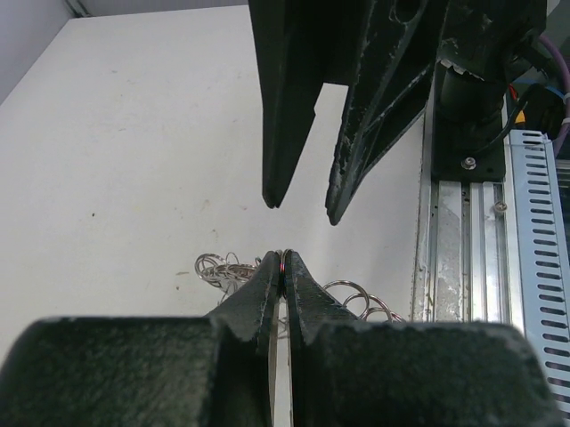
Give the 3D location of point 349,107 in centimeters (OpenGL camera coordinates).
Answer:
(2.3, 4.0, -12.6)

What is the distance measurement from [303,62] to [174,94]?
0.435 m

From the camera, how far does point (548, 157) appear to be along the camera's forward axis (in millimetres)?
355

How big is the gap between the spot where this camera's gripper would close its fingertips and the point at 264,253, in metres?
0.219

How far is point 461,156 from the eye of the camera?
366 millimetres

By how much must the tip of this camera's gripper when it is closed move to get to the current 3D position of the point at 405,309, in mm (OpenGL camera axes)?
(107, -64, -162)

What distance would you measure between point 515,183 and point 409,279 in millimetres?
151

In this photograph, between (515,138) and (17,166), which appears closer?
(515,138)

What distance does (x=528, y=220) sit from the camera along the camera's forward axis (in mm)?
328

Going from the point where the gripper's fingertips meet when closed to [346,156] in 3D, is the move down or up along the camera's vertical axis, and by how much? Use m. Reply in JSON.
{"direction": "up", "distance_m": 0.041}

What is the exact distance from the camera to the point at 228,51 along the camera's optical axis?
548mm

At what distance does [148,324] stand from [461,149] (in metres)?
0.396

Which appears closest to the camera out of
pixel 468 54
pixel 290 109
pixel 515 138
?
pixel 290 109

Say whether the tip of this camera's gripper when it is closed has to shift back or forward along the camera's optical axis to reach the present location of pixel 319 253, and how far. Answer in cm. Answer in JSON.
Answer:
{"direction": "forward", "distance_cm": 20.4}

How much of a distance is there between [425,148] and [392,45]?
0.301 metres

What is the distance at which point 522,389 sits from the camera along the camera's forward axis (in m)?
0.030

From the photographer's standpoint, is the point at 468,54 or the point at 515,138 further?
the point at 515,138

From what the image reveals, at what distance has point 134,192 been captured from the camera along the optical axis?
1.452 feet

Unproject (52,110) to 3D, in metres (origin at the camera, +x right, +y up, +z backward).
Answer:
(-0.384, 0.175, -0.568)

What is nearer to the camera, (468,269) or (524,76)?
(468,269)

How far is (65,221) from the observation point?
0.444 m

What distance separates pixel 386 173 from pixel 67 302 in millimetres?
381

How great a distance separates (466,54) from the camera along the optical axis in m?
0.301

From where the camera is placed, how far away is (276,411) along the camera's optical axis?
0.293 meters

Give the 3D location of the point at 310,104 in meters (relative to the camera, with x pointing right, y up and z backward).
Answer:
(0.011, 0.052, -0.160)

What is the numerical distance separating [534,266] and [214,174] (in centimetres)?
34.7

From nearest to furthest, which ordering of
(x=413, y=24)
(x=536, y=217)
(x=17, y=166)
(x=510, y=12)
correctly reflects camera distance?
(x=413, y=24)
(x=510, y=12)
(x=536, y=217)
(x=17, y=166)
